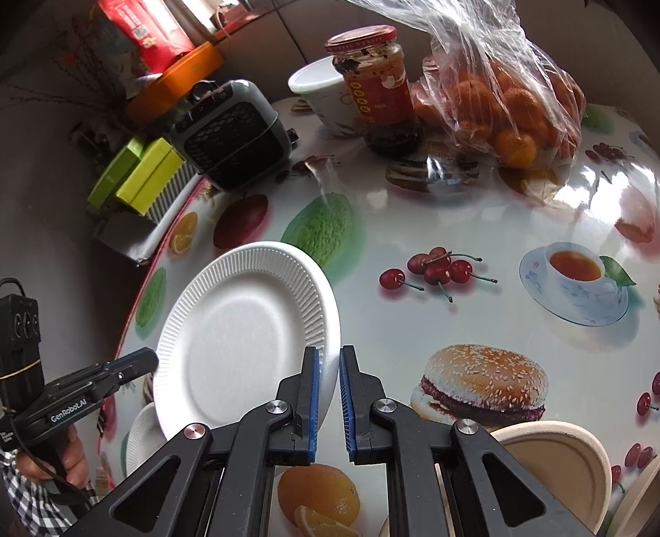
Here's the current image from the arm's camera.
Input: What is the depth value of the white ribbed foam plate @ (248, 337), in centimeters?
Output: 16.8 cm
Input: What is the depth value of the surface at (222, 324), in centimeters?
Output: 18.4 cm
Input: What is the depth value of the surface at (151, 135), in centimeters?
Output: 48.5 cm
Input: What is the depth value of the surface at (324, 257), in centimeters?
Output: 22.8 cm
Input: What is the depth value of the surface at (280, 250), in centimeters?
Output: 17.6 cm
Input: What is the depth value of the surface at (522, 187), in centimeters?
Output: 18.4 cm
